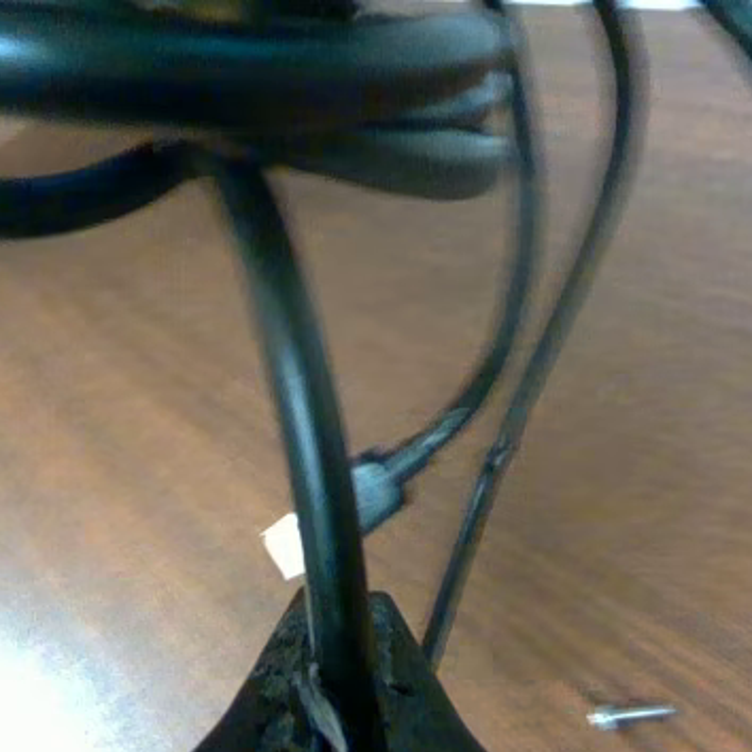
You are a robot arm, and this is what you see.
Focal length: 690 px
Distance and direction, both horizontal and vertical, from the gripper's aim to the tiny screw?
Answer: Right 3.1 inches, down 4.4 inches
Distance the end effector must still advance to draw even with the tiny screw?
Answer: Roughly 3.1 inches
